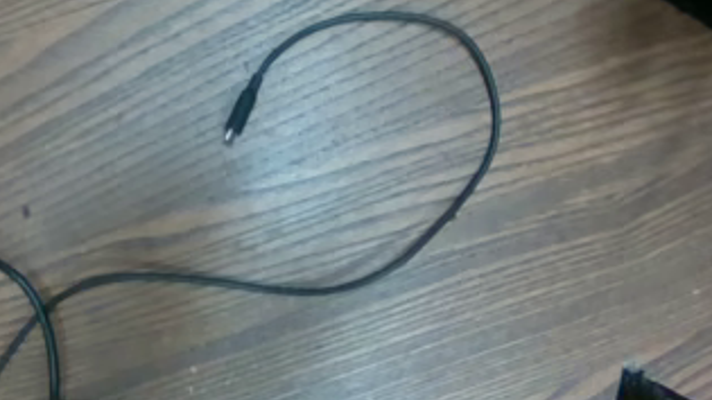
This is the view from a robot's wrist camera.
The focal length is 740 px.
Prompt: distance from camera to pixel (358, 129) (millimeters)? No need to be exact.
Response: 412

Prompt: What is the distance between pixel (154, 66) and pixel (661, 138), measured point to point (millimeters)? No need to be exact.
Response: 291

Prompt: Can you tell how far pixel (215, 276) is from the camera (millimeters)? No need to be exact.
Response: 399

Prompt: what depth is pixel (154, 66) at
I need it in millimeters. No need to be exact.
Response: 391

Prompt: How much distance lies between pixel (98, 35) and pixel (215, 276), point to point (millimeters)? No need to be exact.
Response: 147

